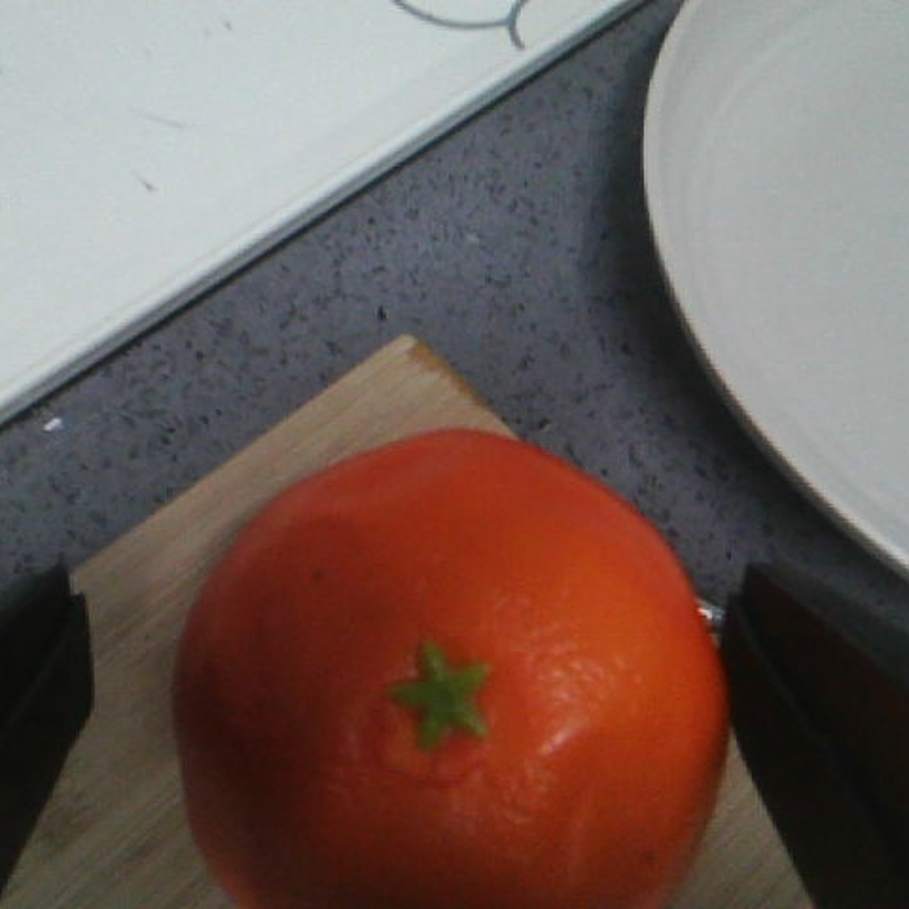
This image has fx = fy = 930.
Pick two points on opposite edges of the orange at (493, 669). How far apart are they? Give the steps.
Physical span: about 6.6 cm
Edge pixels: (177, 669), (720, 669)
Span in the image = 720 - 177 = 543 px
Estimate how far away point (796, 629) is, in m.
0.098
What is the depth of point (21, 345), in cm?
18.1
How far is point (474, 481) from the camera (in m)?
0.114
